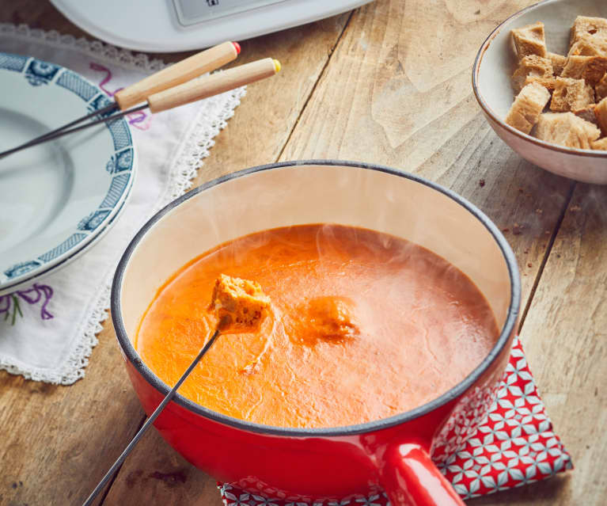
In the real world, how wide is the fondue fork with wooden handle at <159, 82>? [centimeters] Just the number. 1.1
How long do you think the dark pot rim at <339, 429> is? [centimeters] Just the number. 19.5
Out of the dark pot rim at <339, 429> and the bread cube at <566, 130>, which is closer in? dark pot rim
